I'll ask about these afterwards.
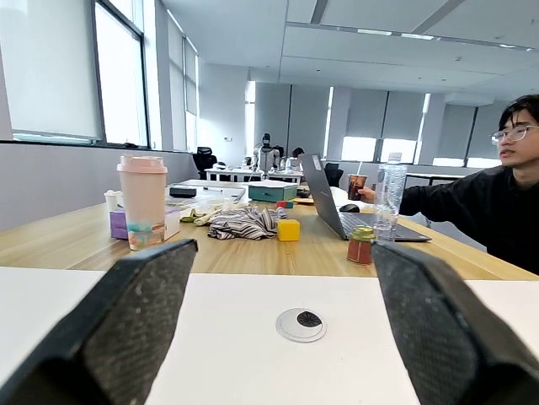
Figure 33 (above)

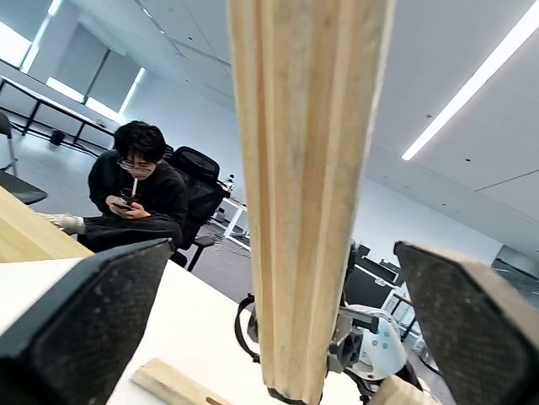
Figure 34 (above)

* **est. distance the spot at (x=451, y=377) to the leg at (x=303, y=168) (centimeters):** 7
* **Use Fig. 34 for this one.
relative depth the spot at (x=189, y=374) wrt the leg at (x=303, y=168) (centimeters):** 31
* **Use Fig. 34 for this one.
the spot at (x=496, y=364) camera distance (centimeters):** 5
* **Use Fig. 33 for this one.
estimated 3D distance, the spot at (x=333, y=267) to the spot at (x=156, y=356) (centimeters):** 43
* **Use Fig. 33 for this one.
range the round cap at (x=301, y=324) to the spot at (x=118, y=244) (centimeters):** 42
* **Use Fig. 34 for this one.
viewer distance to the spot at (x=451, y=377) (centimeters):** 6
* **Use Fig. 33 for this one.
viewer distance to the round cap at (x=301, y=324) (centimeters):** 30
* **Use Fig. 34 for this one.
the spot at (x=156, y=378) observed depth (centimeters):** 32
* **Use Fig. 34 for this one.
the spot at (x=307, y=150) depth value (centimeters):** 8
